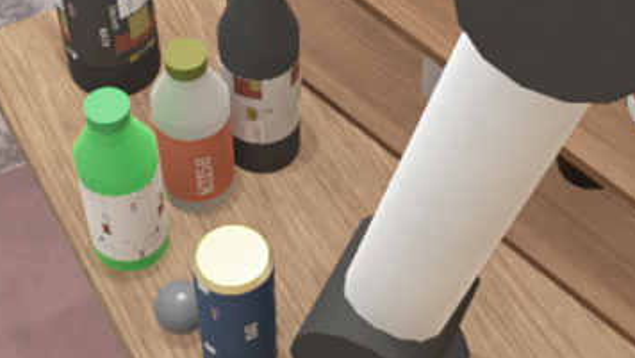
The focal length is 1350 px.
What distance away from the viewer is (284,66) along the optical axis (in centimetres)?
98.3

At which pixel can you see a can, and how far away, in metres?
(236, 303), 0.873 metres

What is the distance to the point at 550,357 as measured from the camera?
0.983 m

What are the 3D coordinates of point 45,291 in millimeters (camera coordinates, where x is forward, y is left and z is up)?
(1729, 338, -140)

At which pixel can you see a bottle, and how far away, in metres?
[193,129], 0.971 metres

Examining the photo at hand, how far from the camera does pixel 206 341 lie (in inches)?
36.68

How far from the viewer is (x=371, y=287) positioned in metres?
0.815

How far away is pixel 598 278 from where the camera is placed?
1.009 m

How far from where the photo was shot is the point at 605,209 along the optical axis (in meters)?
1.046

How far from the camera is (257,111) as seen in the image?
1014 mm

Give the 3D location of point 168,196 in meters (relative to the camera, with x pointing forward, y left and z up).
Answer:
(1.058, 0.115, -0.014)

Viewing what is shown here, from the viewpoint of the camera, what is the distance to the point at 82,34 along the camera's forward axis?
1063mm
